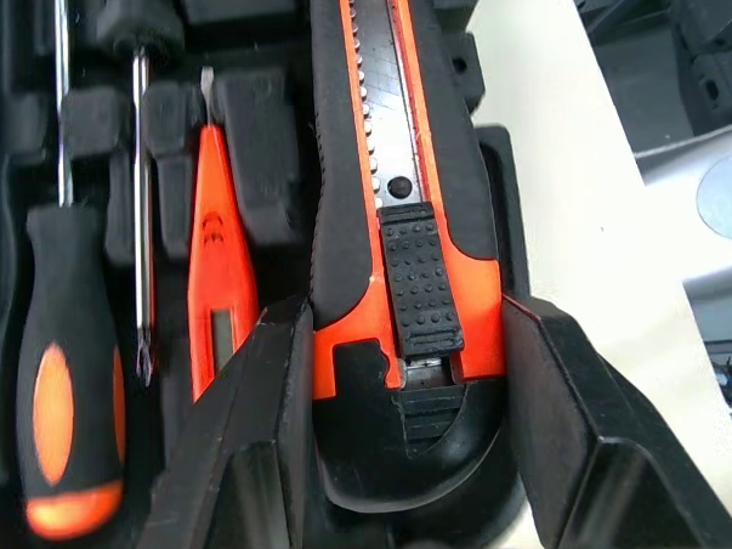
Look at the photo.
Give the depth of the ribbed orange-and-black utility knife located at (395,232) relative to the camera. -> approx. 10.0 cm
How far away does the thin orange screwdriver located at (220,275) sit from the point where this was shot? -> approx. 11.3 cm
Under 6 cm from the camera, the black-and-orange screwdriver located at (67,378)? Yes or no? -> no
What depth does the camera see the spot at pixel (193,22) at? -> approx. 13.8 cm
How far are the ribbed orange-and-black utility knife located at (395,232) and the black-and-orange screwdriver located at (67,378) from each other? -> approx. 8.2 cm
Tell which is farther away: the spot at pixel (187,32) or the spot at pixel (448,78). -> the spot at pixel (187,32)
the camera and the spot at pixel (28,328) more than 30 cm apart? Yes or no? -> no
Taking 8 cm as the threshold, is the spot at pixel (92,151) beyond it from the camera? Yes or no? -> yes
